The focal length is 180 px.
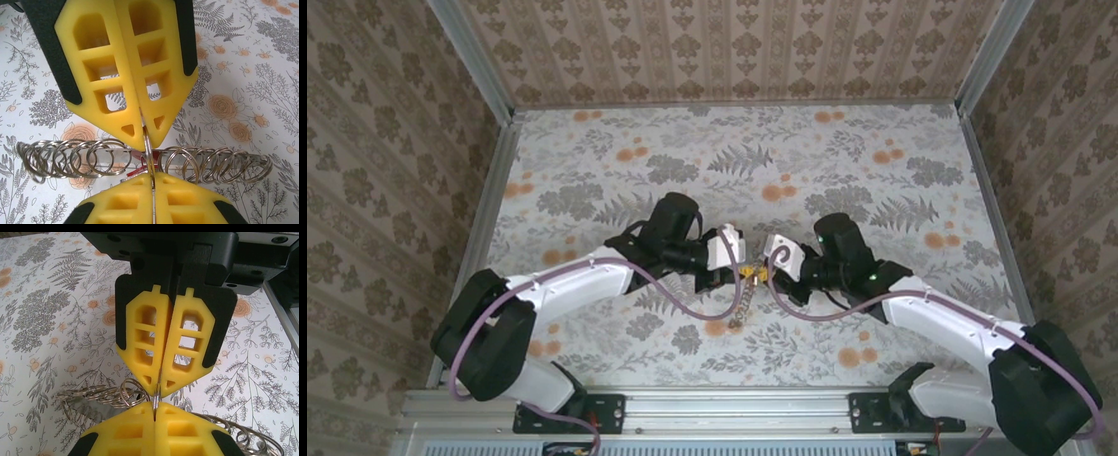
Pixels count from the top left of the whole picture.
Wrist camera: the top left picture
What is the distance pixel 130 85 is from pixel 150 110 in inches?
0.53

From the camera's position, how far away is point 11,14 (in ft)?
1.066

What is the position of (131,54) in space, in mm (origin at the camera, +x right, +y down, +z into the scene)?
(-7, -20, 65)

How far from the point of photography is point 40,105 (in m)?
0.239

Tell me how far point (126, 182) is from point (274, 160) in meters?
0.218

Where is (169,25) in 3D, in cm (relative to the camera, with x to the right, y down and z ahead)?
(0.7, -3.0, 6.4)

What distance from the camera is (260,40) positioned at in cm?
33.4

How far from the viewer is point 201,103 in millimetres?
256

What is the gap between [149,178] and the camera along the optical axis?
3.24 inches

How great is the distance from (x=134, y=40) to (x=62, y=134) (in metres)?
0.195

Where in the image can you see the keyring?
[70, 156]

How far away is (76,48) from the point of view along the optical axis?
6.0 centimetres

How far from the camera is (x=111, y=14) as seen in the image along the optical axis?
0.058 meters

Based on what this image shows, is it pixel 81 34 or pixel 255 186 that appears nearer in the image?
pixel 81 34

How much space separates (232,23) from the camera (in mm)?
355

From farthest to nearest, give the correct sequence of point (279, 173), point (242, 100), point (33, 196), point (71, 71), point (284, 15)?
point (284, 15) → point (242, 100) → point (279, 173) → point (33, 196) → point (71, 71)

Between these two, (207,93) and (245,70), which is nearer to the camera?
(207,93)

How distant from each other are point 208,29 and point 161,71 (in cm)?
32.3
